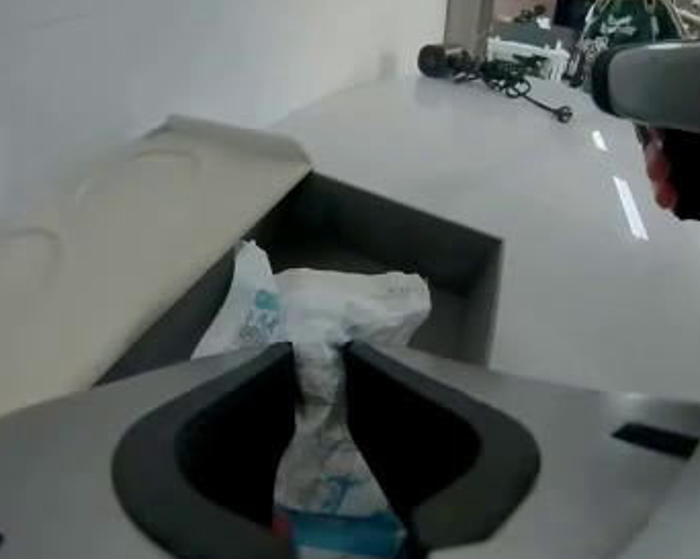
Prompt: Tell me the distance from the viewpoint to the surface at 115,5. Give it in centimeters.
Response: 13.8 cm

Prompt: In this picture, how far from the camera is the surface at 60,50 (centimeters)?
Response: 12.6 cm

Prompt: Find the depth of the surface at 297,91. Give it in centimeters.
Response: 39.2 cm

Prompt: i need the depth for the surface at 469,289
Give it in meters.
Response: 0.203 m

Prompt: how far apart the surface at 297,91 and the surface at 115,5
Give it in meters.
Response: 0.286 m

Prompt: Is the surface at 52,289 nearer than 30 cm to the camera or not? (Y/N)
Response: Y

